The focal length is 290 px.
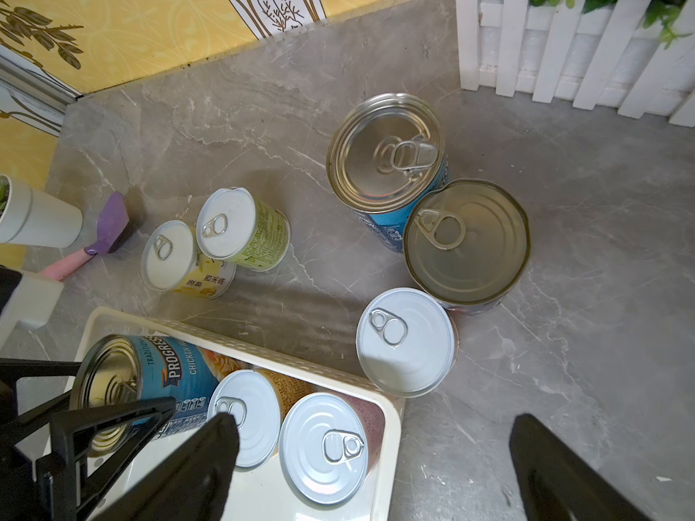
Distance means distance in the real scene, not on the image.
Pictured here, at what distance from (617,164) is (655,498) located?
0.797 feet

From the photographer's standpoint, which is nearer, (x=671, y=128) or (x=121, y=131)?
(x=671, y=128)

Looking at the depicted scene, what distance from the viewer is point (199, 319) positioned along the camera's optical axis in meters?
0.38

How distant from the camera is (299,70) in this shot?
414 mm

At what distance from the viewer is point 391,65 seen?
0.36m

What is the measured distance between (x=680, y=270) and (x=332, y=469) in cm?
30.5

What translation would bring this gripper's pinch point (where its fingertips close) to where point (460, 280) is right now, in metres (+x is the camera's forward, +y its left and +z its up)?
(0.079, -0.062, 0.040)

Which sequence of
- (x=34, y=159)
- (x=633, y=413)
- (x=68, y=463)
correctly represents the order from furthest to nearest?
(x=34, y=159) > (x=633, y=413) > (x=68, y=463)

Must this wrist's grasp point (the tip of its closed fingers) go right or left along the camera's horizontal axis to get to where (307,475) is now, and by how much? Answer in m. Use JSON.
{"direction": "left", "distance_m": 0.037}

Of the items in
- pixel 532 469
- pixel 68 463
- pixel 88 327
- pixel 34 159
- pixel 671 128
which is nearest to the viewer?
pixel 532 469

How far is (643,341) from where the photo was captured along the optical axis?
0.689 feet

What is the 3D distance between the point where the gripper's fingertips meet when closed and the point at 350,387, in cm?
11.3

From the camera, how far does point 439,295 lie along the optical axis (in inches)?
6.95

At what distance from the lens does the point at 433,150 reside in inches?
7.61

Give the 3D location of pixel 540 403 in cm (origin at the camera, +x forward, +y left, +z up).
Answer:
(22.8, -15.8, -10.9)

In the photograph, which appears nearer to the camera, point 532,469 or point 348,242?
point 532,469

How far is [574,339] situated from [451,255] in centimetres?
14.7

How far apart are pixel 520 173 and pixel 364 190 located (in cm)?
17.1

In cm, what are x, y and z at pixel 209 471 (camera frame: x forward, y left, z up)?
(8.7, 3.9, -5.6)

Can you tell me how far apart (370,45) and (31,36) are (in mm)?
575

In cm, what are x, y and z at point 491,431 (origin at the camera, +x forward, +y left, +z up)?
(23.7, -12.2, -13.4)

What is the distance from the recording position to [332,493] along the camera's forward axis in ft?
0.71

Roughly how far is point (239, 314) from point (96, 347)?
0.13m

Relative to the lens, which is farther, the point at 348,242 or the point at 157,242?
the point at 157,242

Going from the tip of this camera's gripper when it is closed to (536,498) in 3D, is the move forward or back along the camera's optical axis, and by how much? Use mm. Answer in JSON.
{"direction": "back", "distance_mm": 18}

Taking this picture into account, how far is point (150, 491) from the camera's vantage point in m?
0.07

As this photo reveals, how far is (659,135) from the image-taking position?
0.767 feet
